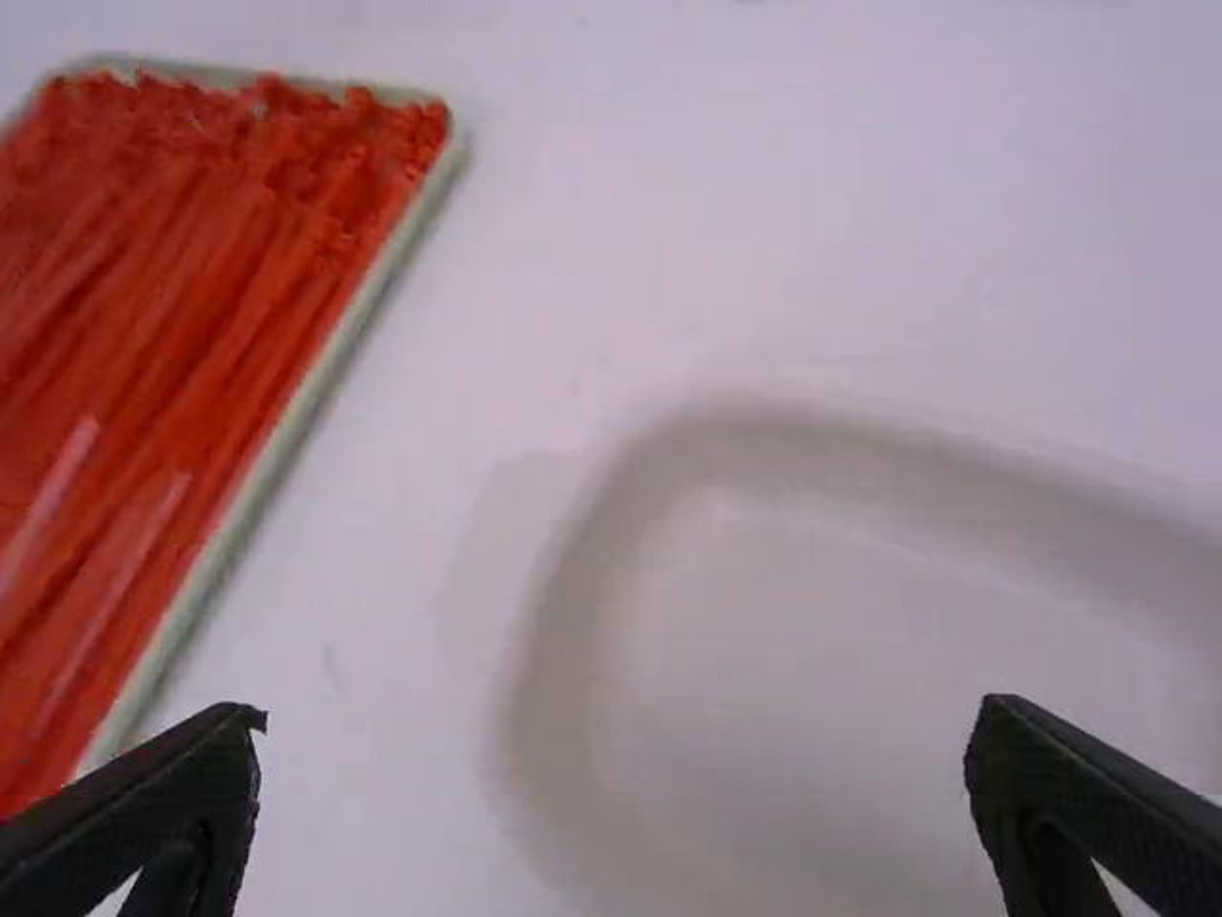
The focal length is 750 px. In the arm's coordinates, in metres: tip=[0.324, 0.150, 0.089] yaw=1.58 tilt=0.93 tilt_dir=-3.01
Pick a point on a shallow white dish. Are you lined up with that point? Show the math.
Shallow white dish: at (787, 597)
Spot straight below the gripper: (697, 796)
Error right in the image ≈ 0.030 m
Error up in the image ≈ 0.054 m
Image right, in the arm's axes = (cos(yaw), sin(yaw)) = (cos(1.58), sin(1.58)) = (-0.009, 1.000)
Image up, in the arm's axes = (-sin(yaw), cos(yaw)) = (-1.000, -0.009)
Move = error right · image right + error up · image up = 0.030 · (-0.009, 1.000) + 0.054 · (-1.000, -0.009) = (-0.054, 0.030) m
Goal = tip + move = (0.324, 0.150) + (-0.054, 0.030) = (0.270, 0.180) m
Distance to move = √((-0.054)² + 0.030²) = 0.062 m
Lined up (within 0.02 m)? 0.062 ≥ 0.02, so no
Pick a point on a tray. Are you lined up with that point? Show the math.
Tray: at (222, 549)
Spot straight below the gripper: (697, 796)
Error right in the image ≈ -0.160 m
Error up in the image ≈ 0.081 m
Image right, in the arm's axes = (cos(yaw), sin(yaw)) = (cos(1.58), sin(1.58)) = (-0.009, 1.000)
Image up, in the arm's axes = (-sin(yaw), cos(yaw)) = (-1.000, -0.009)
Move = error right · image right + error up · image up = -0.160 · (-0.009, 1.000) + 0.081 · (-1.000, -0.009) = (-0.080, -0.161) m
Goal = tip + move = (0.324, 0.150) + (-0.080, -0.161) = (0.244, -0.011) m
Distance to move = √((-0.080)² + (-0.161)²) = 0.180 m
Lined up (within 0.02 m)? 0.180 ≥ 0.02, so no
